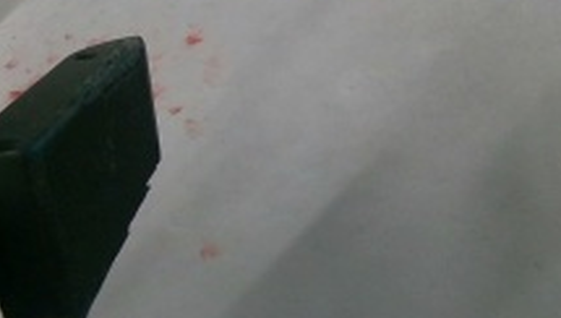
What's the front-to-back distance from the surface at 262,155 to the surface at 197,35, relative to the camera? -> 20 mm
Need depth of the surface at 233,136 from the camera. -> 138 mm
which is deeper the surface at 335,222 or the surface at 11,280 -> the surface at 335,222
